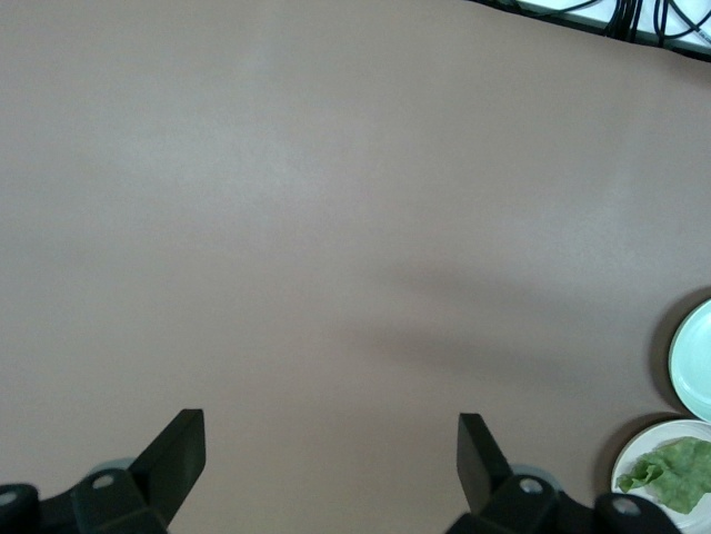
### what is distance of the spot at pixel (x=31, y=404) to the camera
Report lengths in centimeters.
62.0

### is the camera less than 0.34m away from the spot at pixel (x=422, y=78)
nope

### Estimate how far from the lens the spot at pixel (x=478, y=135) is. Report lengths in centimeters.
57.6

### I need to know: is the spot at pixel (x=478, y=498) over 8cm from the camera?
yep

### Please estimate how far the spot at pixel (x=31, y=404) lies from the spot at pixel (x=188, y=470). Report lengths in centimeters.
65.2

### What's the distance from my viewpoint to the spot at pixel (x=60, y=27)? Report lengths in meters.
0.561

